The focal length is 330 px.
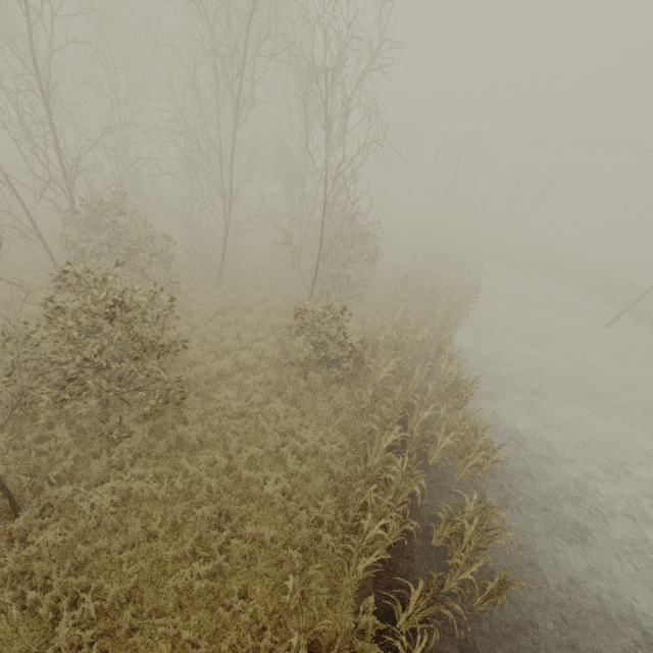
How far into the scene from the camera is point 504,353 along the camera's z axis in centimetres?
1605

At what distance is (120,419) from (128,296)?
9.33 ft

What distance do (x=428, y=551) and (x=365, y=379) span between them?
16.2 feet

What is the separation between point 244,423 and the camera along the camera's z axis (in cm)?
892

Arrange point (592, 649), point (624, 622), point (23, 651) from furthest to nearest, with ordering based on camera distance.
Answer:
point (624, 622), point (592, 649), point (23, 651)

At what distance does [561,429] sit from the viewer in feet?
39.1

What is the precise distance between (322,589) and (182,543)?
2788 millimetres

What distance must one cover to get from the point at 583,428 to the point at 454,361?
6080mm

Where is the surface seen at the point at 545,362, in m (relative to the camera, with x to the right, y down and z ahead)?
(10.86, 1.80, 16.20)

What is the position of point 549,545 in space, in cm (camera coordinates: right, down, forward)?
(538, 528, 788)

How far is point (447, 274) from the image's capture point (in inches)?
823

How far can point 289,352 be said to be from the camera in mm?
11664

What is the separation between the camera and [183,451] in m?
7.35

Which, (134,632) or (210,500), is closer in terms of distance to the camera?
(134,632)

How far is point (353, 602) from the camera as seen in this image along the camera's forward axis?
601 centimetres

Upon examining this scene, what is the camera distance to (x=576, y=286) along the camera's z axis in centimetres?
3050

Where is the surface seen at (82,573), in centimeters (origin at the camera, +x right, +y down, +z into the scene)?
(-405, 410, 541)

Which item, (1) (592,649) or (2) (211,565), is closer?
(2) (211,565)

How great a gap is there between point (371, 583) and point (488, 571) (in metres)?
2.70

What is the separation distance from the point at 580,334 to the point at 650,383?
454 cm

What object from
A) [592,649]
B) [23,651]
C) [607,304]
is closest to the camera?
[23,651]

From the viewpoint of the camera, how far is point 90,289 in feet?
23.5

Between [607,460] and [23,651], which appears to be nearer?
[23,651]
